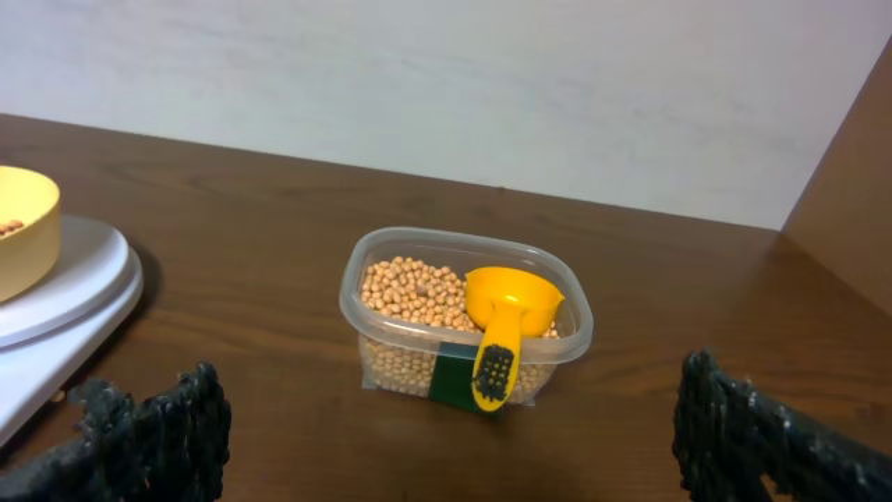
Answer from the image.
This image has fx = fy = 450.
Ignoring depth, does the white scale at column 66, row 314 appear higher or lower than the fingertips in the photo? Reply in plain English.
The white scale at column 66, row 314 is higher in the photo.

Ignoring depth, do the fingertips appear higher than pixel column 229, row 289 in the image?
No.

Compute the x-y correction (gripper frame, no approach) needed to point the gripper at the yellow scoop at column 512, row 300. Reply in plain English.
Move the gripper 4.5cm to the right and 8.2cm down.

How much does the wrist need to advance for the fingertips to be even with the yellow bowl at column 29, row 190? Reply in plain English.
21.6cm from the fingertips.

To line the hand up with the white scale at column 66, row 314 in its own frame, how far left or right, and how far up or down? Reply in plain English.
To line the gripper up with the white scale at column 66, row 314 in its own frame, it should move 22.4cm to the left and 7.5cm down.

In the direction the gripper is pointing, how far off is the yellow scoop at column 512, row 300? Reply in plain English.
Approx. 18.3cm.

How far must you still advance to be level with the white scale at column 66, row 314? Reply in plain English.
Approx. 15.3cm.

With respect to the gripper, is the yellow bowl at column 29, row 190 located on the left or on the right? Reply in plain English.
The yellow bowl at column 29, row 190? left.

